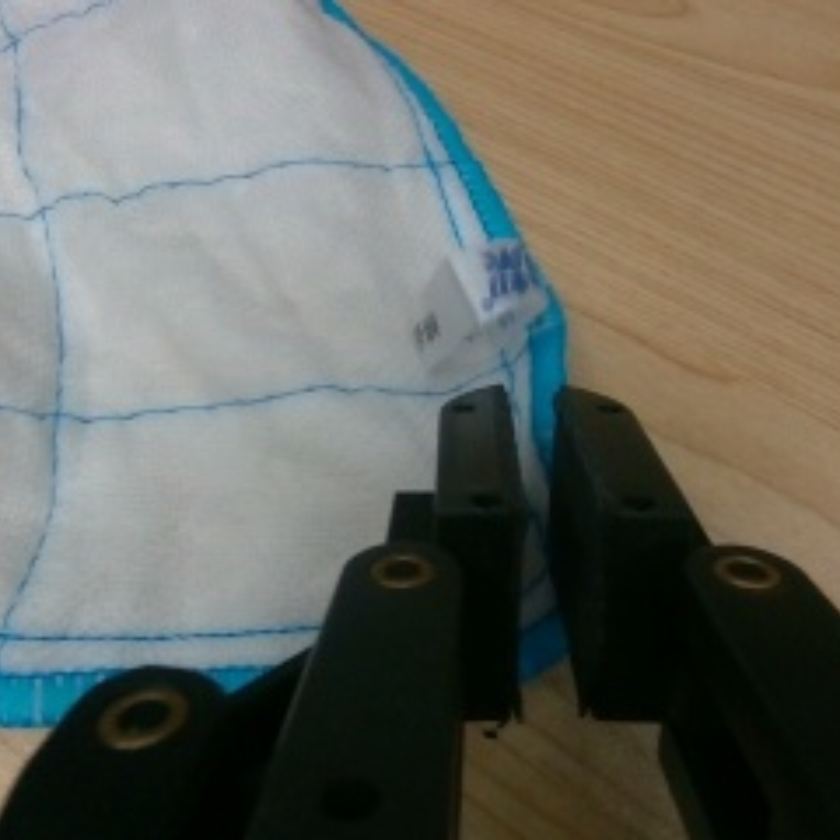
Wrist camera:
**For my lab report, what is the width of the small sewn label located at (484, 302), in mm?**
About 13 millimeters

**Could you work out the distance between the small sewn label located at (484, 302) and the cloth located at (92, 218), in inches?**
About 2.9 inches

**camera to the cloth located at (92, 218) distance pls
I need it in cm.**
About 13.0 centimeters

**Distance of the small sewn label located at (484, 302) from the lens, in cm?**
About 10.7 centimeters

